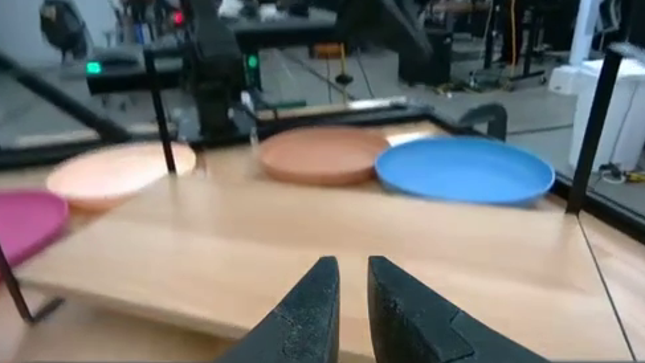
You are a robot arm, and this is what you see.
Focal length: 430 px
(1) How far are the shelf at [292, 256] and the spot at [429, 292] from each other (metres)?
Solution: About 0.246 metres.
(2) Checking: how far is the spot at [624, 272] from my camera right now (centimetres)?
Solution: About 35.6 centimetres.
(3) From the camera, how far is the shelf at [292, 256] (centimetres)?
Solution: About 32.2 centimetres.
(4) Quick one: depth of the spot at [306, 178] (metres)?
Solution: About 0.515 metres.
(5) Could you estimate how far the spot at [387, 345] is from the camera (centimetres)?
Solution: About 8.4 centimetres.
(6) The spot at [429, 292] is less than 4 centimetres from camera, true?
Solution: No.
